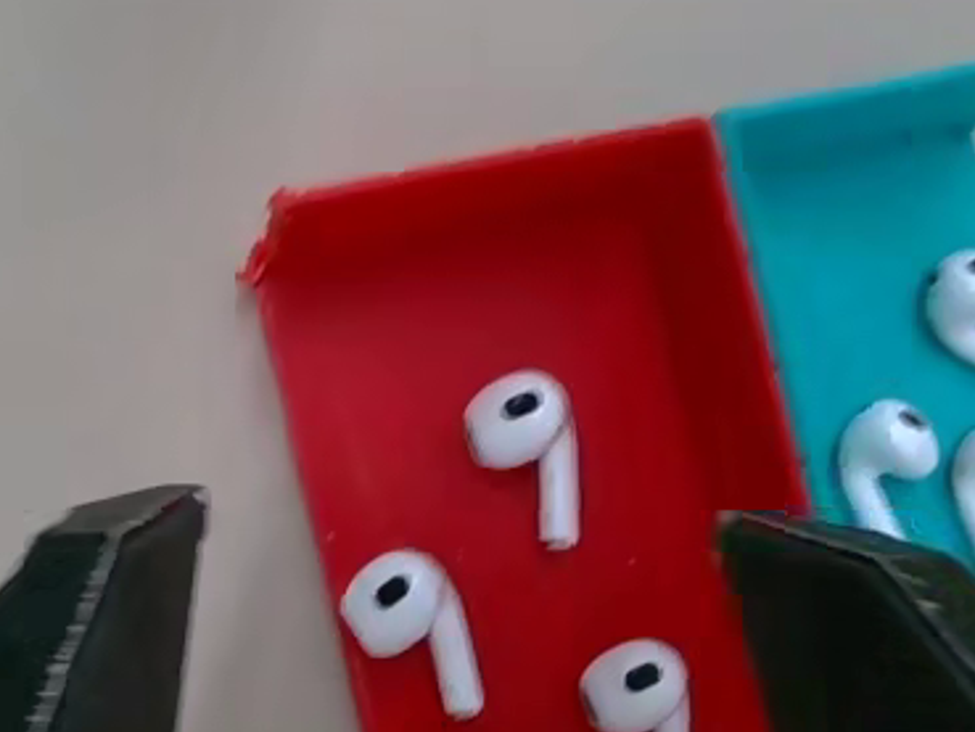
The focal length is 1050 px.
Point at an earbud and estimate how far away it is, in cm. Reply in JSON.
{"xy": [400, 601], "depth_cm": 16.9}
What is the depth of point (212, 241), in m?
0.177
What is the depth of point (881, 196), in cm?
19.3
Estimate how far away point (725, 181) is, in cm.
15.9
